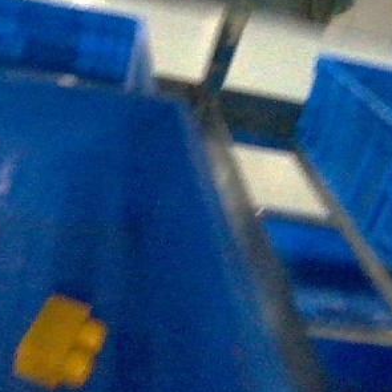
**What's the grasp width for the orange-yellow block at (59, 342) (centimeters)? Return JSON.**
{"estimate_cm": 6.0}

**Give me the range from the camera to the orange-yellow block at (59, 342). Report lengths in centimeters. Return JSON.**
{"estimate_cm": 43.3}

